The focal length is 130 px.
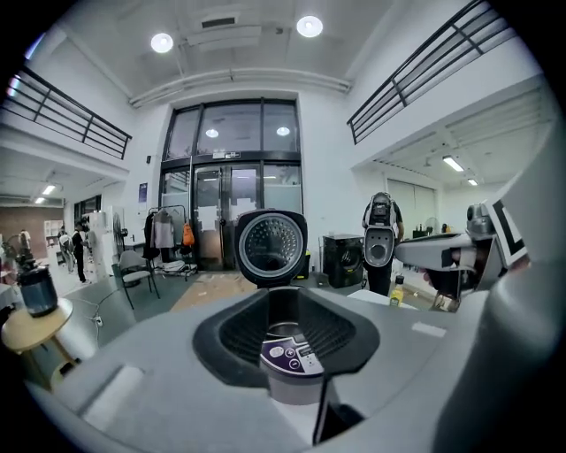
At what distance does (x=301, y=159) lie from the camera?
290.7 centimetres

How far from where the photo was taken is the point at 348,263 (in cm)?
204.9

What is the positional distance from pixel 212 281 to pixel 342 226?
2.963 meters

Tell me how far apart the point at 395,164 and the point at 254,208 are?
4.031 meters

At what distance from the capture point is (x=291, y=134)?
9.620 ft

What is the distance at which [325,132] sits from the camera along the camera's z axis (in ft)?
8.873

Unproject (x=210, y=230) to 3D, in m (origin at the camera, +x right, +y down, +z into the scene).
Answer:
(-1.590, 0.129, 2.791)

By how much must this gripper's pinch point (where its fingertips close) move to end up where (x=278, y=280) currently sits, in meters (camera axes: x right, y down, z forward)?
(-0.018, 0.149, 0.356)

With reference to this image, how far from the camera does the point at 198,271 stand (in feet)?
8.977

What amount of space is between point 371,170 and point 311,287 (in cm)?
314.3

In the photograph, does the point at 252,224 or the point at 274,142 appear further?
the point at 274,142

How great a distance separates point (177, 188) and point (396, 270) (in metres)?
5.091

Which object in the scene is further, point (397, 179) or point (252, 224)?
point (397, 179)

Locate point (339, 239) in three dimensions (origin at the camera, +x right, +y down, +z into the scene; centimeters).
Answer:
(93.0, 23.3, 202.5)

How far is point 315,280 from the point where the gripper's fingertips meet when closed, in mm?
2535

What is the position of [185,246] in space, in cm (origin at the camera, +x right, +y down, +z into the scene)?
(-188.9, 42.9, 229.4)

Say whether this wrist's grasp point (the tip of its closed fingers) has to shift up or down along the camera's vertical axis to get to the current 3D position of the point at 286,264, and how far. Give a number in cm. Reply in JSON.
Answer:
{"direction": "down", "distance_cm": 9.4}

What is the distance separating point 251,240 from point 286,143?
3.199 meters

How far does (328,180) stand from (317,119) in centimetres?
158.6

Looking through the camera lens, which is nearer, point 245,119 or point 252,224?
point 252,224

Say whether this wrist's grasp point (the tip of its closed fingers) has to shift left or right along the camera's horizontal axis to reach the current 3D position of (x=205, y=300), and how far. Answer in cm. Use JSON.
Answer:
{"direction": "left", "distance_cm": 113.1}

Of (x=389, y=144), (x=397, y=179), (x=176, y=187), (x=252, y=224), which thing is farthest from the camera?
(x=397, y=179)

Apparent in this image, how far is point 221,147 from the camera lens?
8.942 ft

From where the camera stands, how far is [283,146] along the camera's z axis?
291.0 cm

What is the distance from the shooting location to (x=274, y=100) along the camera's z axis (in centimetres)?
277.6

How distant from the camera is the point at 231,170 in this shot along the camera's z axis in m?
2.776

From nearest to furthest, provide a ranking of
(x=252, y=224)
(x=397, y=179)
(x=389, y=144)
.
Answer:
(x=252, y=224) → (x=389, y=144) → (x=397, y=179)
